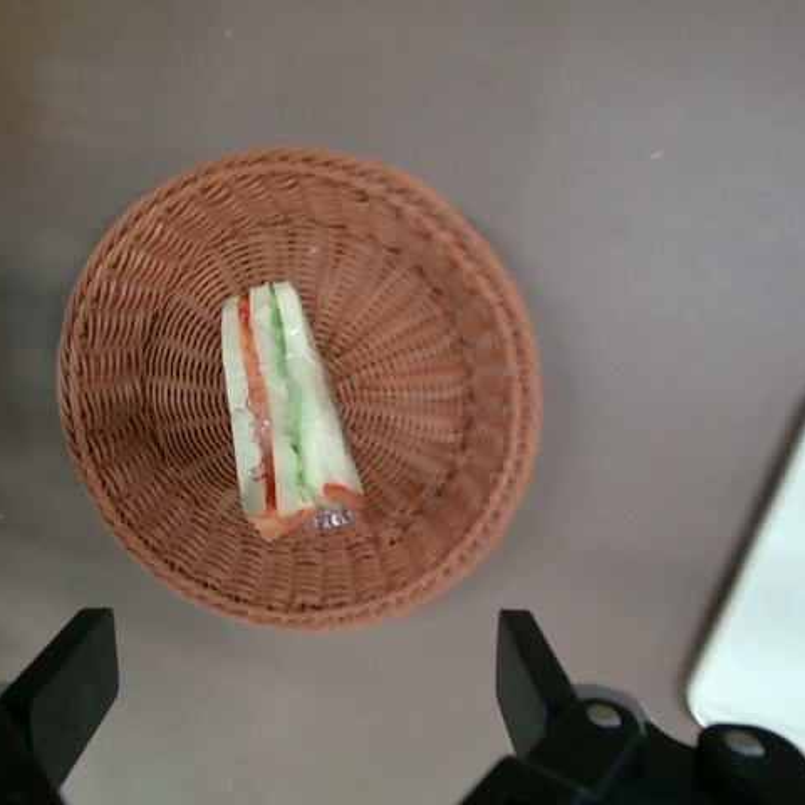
left or right to line up w/ the round brown wicker basket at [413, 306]?
Right
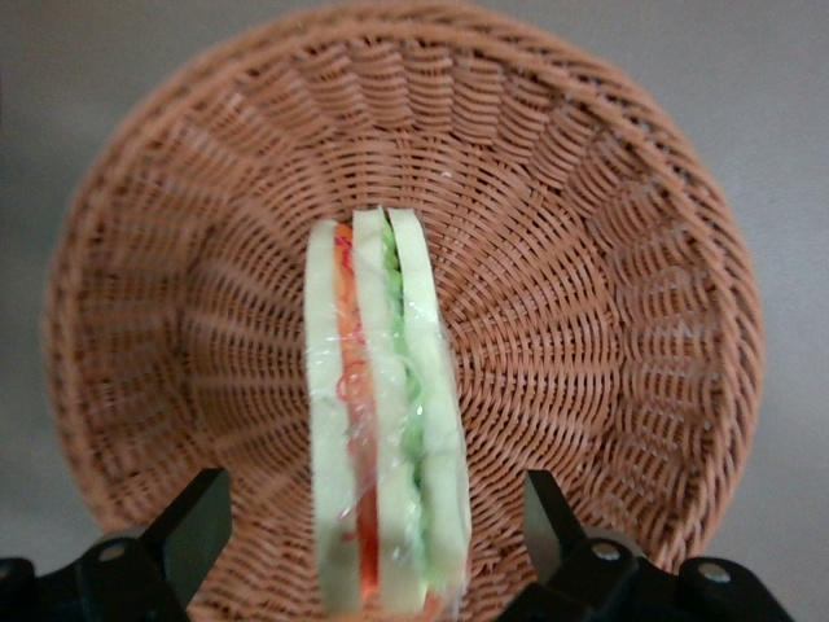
left or right to line up w/ the round brown wicker basket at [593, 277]?
Right
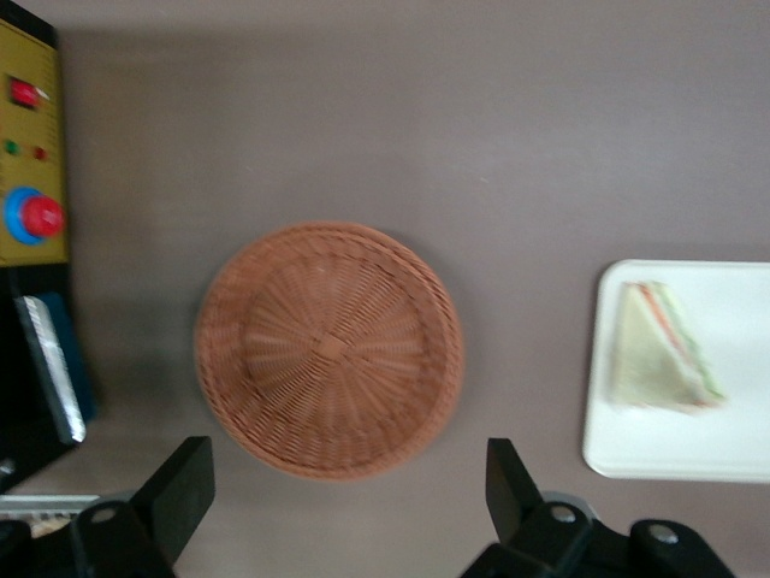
left or right to line up w/ the round brown wicker basket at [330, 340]?
Left
